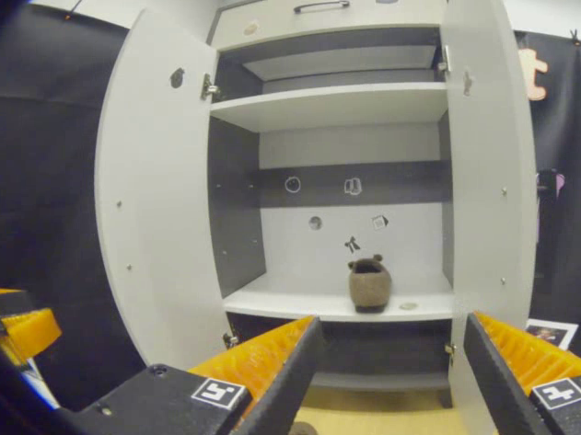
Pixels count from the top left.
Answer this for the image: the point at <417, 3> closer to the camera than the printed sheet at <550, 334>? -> yes
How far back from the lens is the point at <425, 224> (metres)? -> 0.71 m
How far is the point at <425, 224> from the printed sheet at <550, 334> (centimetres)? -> 53 cm
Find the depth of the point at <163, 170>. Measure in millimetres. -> 448 mm
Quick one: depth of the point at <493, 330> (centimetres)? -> 11 cm
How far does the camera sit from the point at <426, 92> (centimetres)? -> 44 cm
